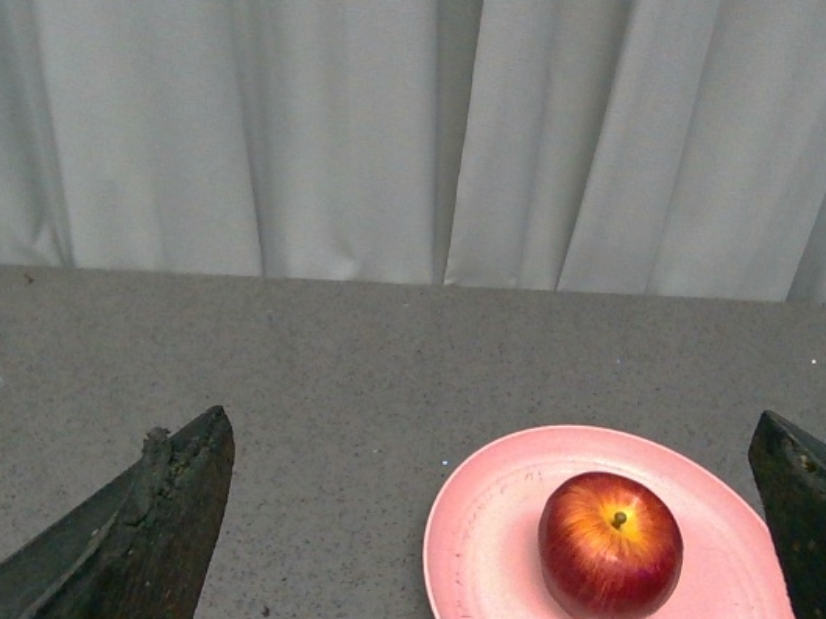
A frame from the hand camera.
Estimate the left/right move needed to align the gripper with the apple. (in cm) Right: 8.8 cm
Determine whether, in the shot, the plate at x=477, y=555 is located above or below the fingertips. Below
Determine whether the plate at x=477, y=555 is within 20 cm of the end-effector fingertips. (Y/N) N
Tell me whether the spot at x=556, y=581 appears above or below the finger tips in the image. Below
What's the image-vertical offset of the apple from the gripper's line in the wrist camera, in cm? Down: 20.7 cm
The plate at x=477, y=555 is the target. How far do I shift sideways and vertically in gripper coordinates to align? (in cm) Right: 2.1 cm, then down: 26.6 cm
